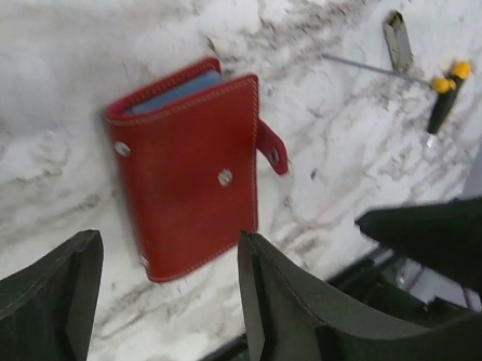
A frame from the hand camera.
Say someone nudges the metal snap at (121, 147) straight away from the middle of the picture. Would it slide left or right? left
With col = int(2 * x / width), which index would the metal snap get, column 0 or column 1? column 0
